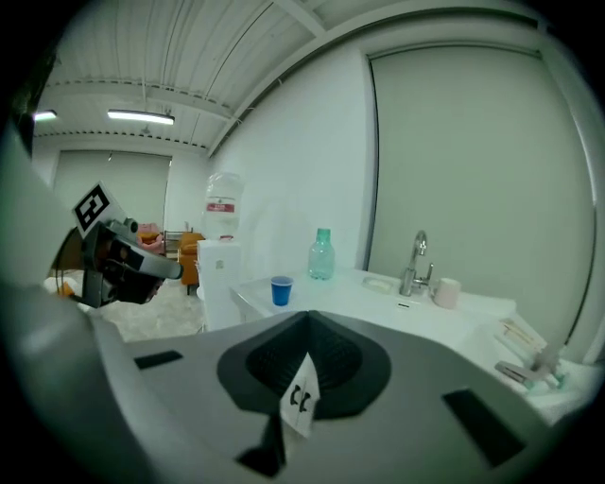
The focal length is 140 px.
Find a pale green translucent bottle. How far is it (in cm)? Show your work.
Location: (322, 257)
Endpoints: (309, 253), (333, 255)
Size in the image = √((333 − 309)² + (255 − 253)²) = 24 px
Physical size ≈ 11.5 cm
Depth = focal length × physical size / size in the image = 140 × 11.5 / 24 = 67.1 cm
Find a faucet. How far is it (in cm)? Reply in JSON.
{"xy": [410, 281], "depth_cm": 45.7}
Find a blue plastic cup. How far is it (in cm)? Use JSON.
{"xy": [280, 283], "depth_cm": 40.6}
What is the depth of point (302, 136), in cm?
93.1
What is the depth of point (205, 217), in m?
0.855
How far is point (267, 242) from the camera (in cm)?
120.2
